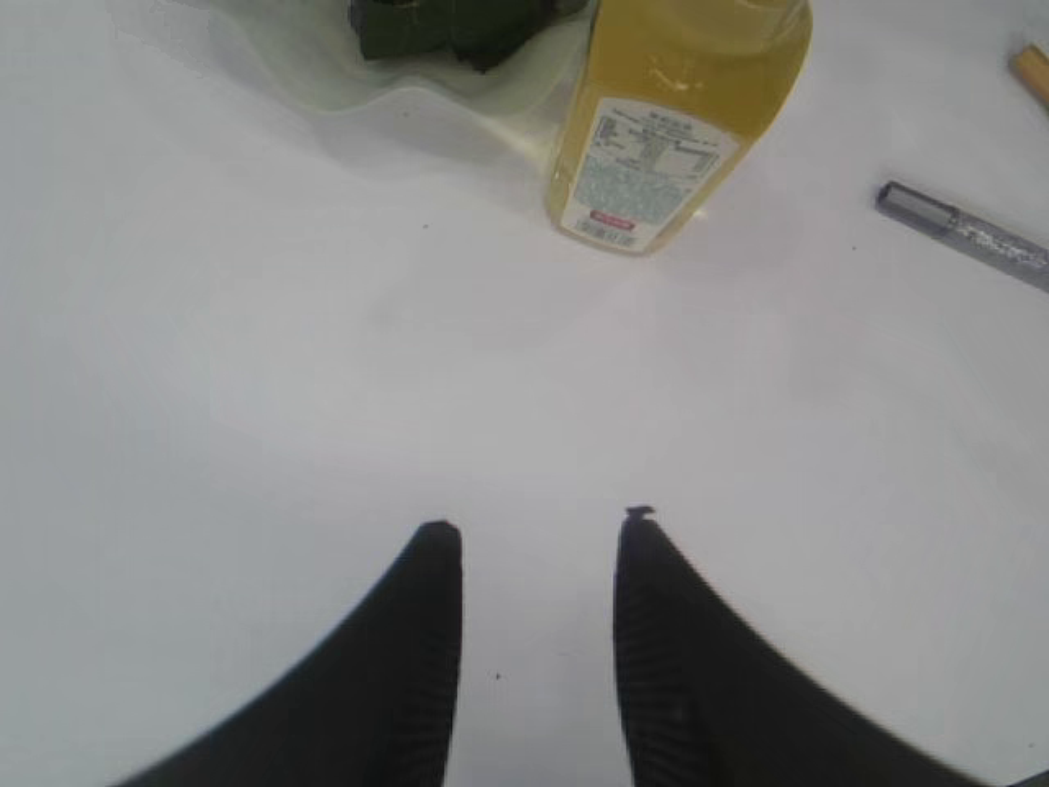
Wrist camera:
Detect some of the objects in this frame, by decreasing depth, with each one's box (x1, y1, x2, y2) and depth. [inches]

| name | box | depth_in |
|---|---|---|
| orange wooden stick | [1011, 44, 1049, 107] | 14.7 |
| gray marker pen | [877, 182, 1049, 292] | 14.4 |
| white bowl | [215, 0, 593, 115] | 12.6 |
| yellow juice bottle | [547, 0, 811, 254] | 8.8 |

